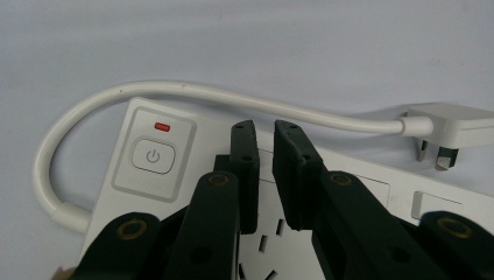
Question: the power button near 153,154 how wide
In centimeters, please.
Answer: About 1.8 centimeters.

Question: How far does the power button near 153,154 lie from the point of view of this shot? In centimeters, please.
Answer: Close to 11.2 centimeters.

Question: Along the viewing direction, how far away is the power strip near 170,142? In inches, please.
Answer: It's about 4.5 inches away.

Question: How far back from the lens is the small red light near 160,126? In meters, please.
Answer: Around 0.114 meters.

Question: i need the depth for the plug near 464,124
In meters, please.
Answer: 0.128 meters or so.

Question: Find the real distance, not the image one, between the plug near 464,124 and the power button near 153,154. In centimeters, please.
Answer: Best guess: 15.4 centimeters.

